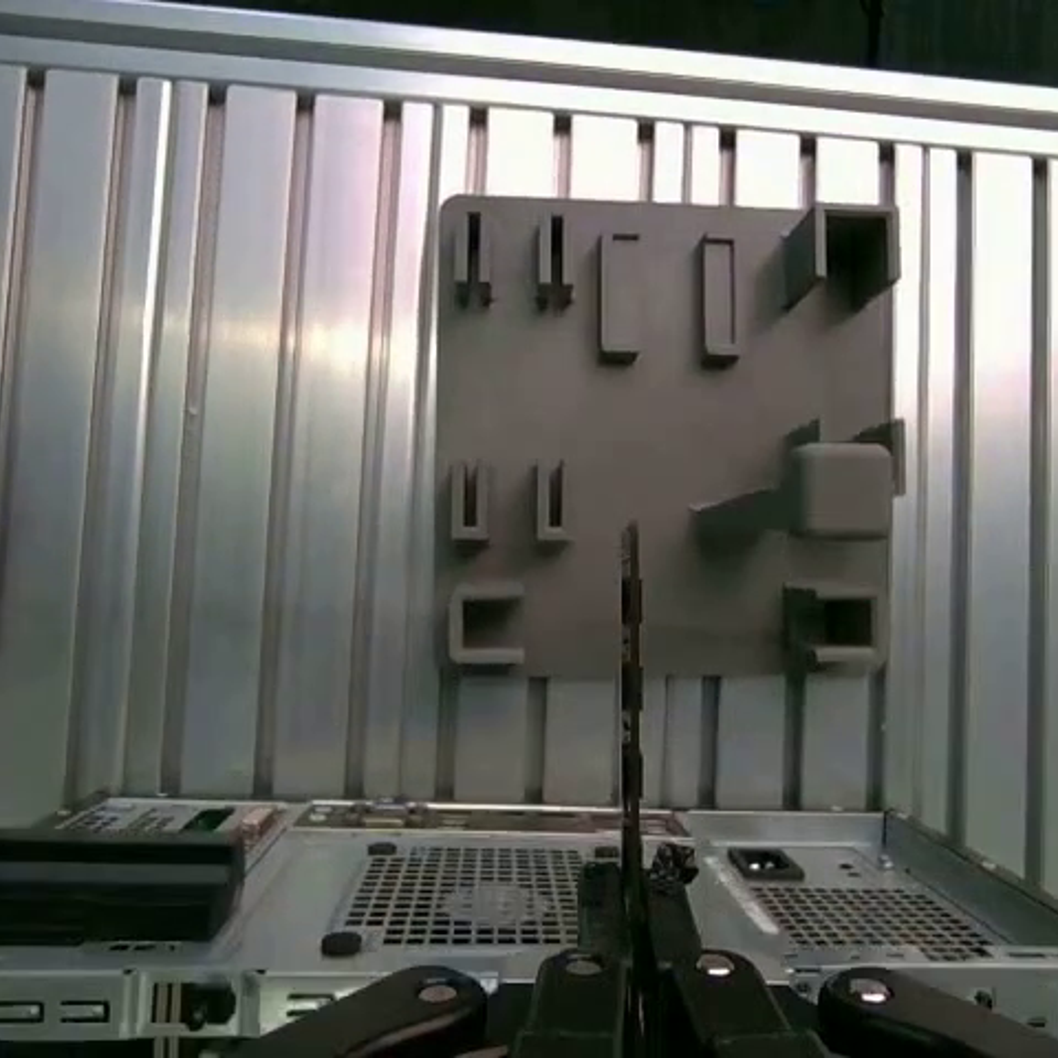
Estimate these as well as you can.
The estimated width of the grey holder plate located at column 638, row 353 is 0.197m.
The camera is separated from the grey holder plate located at column 638, row 353 by 0.388m.
